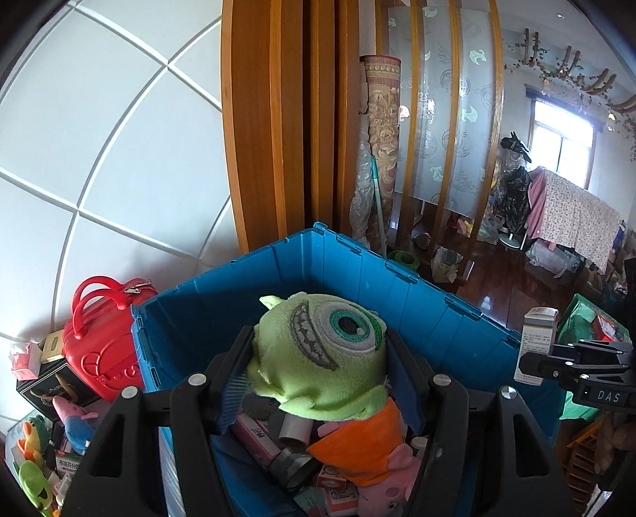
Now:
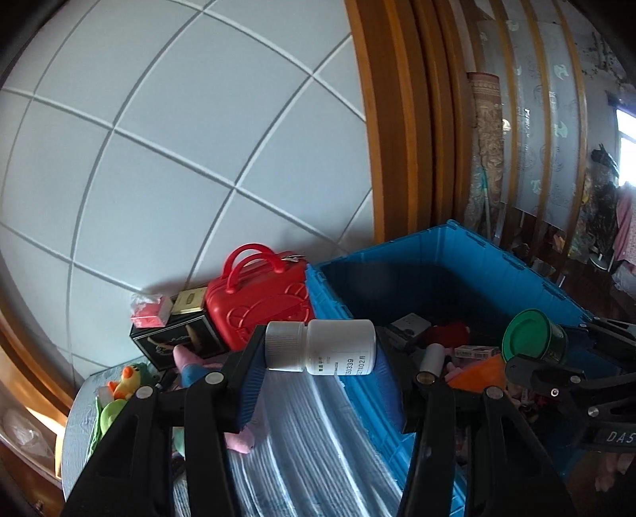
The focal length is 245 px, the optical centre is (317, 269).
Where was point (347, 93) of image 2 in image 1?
[206, 83]
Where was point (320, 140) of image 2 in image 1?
[169, 141]
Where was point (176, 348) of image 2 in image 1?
[54, 400]
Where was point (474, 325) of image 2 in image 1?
hidden
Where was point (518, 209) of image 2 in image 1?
[417, 198]
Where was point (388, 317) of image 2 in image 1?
hidden
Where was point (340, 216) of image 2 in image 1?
[197, 227]
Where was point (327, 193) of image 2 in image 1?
[180, 203]
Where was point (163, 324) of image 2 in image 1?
[36, 376]
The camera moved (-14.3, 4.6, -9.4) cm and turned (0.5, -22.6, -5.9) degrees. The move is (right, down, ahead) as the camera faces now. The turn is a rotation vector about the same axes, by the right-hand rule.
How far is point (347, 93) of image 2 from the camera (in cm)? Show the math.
Match in image 1: (206, 83)
Lens distortion: too large to triangulate
Estimated depth: about 64.1 cm
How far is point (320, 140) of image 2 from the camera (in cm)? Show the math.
Match in image 1: (169, 141)
Lens distortion: too large to triangulate
Estimated depth: about 68.6 cm
